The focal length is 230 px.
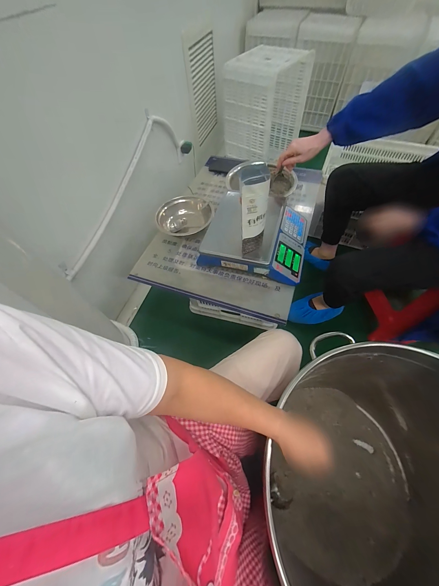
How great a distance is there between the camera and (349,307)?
41.64 inches

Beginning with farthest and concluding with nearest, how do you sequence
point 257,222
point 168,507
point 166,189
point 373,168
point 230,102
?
point 230,102 → point 166,189 → point 373,168 → point 257,222 → point 168,507

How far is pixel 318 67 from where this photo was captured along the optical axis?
163.5 centimetres

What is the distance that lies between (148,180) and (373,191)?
2.927 feet

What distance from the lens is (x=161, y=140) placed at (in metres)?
1.019

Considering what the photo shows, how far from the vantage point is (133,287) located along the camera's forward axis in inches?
45.24

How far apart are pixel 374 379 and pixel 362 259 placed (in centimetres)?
34.2

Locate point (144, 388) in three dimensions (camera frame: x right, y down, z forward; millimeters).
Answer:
(-85, 109, 265)

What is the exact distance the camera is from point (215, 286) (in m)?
0.775

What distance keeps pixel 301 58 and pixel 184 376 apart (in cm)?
175.9

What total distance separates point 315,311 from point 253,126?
3.634 ft

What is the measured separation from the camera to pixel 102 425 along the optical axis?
0.668ft

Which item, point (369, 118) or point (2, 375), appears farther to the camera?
point (369, 118)

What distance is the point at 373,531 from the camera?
26.85 inches

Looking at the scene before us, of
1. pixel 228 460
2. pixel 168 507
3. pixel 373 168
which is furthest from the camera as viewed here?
pixel 373 168

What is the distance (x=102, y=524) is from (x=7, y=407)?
0.108 metres

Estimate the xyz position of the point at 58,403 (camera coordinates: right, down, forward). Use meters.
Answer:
(-0.119, 0.081, 0.173)

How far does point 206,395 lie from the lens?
0.354 metres

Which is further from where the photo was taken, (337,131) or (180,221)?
(180,221)

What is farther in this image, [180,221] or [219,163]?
[219,163]

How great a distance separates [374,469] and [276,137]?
1986 mm

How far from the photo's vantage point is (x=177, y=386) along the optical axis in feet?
1.101

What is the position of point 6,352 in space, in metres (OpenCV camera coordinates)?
(-0.139, 0.038, 0.153)
